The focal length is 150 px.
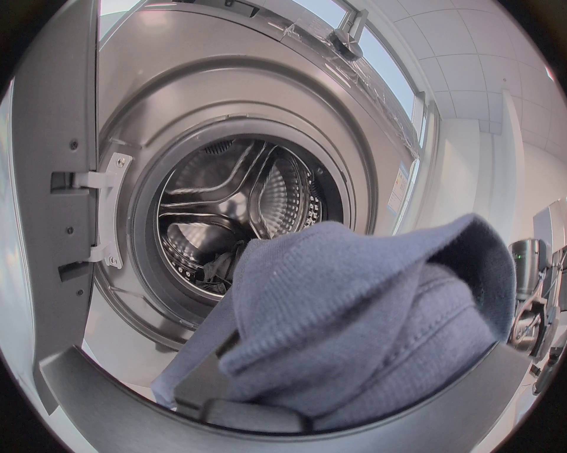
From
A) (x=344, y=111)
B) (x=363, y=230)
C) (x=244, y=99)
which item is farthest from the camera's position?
(x=363, y=230)

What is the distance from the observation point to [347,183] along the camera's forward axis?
0.221 meters

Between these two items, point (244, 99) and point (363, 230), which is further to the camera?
point (363, 230)

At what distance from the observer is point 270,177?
19.05 inches

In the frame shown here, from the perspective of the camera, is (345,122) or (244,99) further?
(345,122)

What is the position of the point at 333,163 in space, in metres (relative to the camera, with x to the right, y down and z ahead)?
(0.070, -0.086, 0.199)

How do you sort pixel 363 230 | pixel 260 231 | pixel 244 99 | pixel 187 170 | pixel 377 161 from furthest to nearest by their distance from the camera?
pixel 260 231, pixel 187 170, pixel 363 230, pixel 377 161, pixel 244 99

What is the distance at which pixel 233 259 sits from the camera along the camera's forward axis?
0.356 metres

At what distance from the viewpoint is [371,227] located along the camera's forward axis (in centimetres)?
28.4

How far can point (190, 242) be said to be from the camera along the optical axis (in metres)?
0.421

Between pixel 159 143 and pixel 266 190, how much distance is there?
37.9 centimetres

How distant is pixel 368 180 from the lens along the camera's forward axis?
0.801 ft

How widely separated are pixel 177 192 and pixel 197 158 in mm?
111

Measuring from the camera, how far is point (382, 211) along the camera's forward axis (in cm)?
28.2

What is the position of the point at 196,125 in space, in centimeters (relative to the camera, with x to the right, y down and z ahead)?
(-8.8, -10.1, 12.4)

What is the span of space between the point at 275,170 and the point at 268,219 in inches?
6.49

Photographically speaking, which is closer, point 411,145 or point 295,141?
point 295,141

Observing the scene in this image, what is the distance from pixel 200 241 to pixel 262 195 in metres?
0.241

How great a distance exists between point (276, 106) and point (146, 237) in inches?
8.47

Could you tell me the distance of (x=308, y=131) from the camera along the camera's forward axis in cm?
17.3

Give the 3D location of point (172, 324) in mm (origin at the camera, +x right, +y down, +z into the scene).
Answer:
(-169, 152, 175)

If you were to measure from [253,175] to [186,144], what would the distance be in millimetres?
324

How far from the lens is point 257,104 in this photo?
0.468 ft
